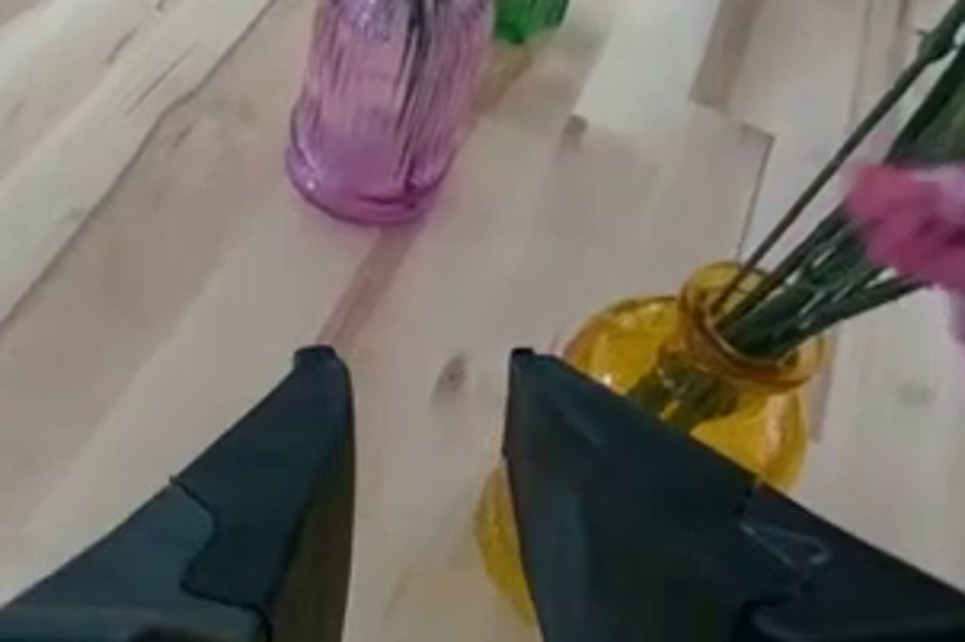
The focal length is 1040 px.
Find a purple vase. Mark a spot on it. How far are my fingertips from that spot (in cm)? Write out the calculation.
Where the fingertips would meet: at (437, 395), depth: about 11.0 cm
Purple vase: at (378, 122), depth: about 36.2 cm
Ahead = object depth - fingertip depth = 36.2 - 11.0 = 25.2 cm
Right of the fingertips: about 0.3 cm
Down from the fingertips: about -5.1 cm
Distance = sqrt(ahead^2 + right^2 + down^2) = sqrt(25.2^2 + 0.3^2 + (-5.1)^2) = 25.7 cm
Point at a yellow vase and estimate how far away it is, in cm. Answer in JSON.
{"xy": [647, 333], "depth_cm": 25.6}
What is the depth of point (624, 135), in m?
0.454
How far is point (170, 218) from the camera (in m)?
0.385
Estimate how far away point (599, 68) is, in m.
0.480
